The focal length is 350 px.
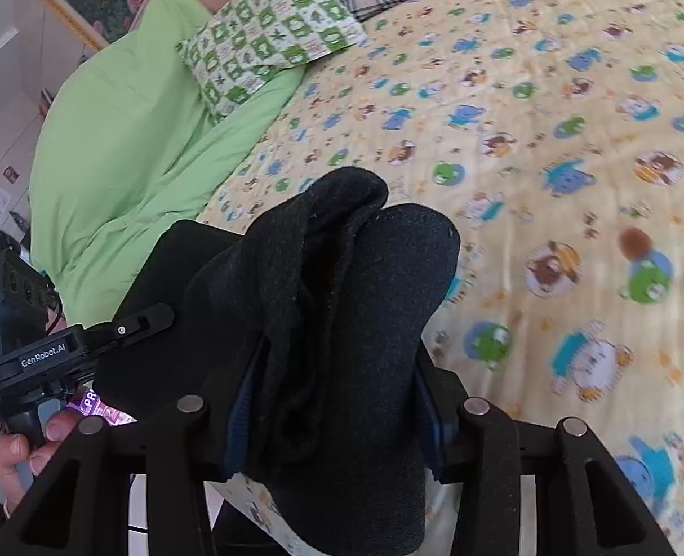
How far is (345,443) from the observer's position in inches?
3.64

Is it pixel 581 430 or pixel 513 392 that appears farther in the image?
pixel 513 392

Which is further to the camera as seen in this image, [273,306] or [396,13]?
[396,13]

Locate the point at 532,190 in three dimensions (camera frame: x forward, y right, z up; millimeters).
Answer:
(186, 118, 52)

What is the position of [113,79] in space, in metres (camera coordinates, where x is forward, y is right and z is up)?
(0.564, -0.519, 0.440)

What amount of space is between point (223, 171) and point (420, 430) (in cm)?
55.2

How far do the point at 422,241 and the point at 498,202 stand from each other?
126mm

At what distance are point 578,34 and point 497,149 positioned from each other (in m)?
0.168

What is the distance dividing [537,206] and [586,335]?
87 millimetres

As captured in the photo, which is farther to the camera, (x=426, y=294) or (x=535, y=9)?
(x=535, y=9)

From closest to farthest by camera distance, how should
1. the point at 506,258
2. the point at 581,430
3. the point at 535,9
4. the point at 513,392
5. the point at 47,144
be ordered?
the point at 581,430, the point at 513,392, the point at 506,258, the point at 535,9, the point at 47,144

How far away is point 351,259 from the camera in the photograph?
0.110 meters

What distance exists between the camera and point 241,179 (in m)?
0.505

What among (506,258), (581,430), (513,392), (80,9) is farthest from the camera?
(80,9)

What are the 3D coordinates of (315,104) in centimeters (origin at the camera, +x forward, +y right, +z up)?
(46.7, -3.9, 25.5)

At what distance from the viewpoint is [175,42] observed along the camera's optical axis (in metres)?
0.558

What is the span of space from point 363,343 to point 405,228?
0.039 meters

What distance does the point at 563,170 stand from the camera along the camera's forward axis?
0.174 m

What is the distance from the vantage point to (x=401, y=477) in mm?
91

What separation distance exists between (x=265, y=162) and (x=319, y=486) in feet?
1.535

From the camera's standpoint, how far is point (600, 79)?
0.178 meters

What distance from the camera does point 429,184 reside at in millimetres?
259

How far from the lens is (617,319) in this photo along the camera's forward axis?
111mm
